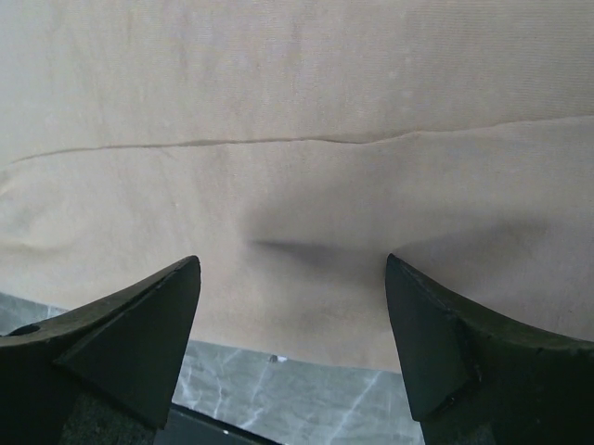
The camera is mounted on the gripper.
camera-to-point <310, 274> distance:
0.169m
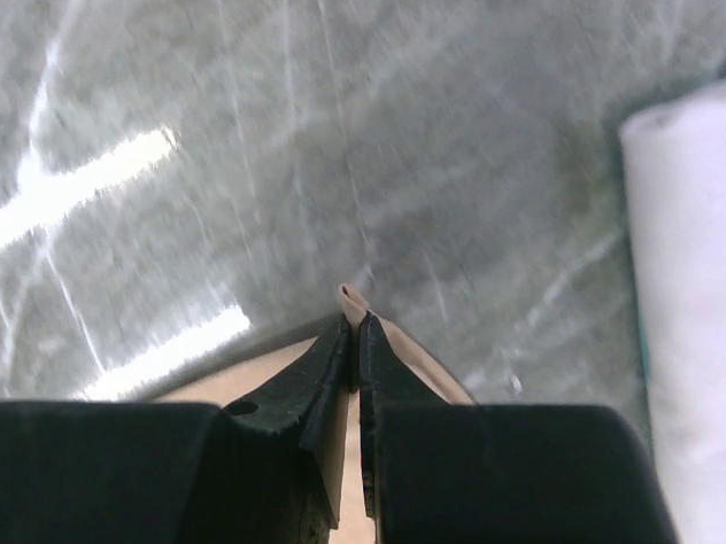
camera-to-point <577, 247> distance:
0.171m
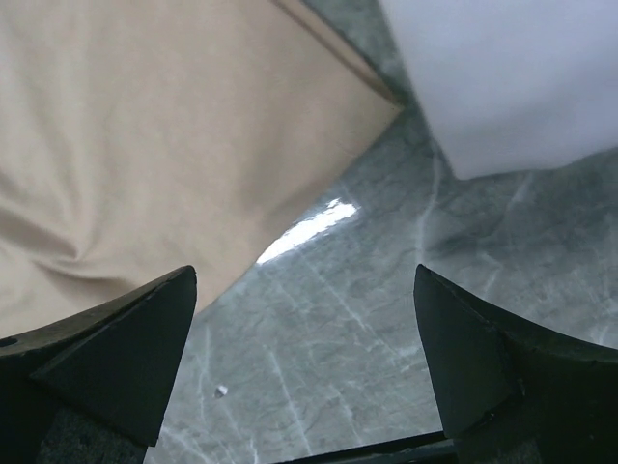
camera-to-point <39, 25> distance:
0.160m
